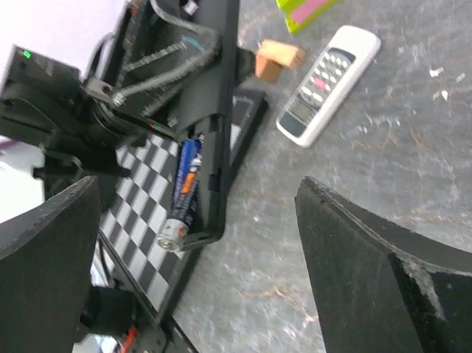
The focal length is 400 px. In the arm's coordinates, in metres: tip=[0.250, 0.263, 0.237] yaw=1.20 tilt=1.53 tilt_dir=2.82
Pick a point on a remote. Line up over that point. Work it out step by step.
Remote: at (343, 60)
Where the gripper would land: (230, 197)
Offset right in the image ≈ -0.020 m (as if seen from straight overhead; perspective puts the point's pixel right of the landing spot)
Offset up in the image ≈ 0.228 m
Image right, in the arm's axes = (cos(yaw), sin(yaw)) = (cos(1.20), sin(1.20)) = (0.362, 0.932)
Image up, in the arm's axes = (-sin(yaw), cos(yaw)) = (-0.932, 0.362)
Move = offset right × image right + offset up × image up = -0.020 × (0.362, 0.932) + 0.228 × (-0.932, 0.362) = (-0.220, 0.064) m
Goal = tip + move = (0.250, 0.263) + (-0.220, 0.064) = (0.030, 0.327) m
Distance to move = √((-0.220)² + 0.064²) = 0.229 m
Lined up to begin with (within 0.02 m)? 0.229 ≥ 0.02, so no
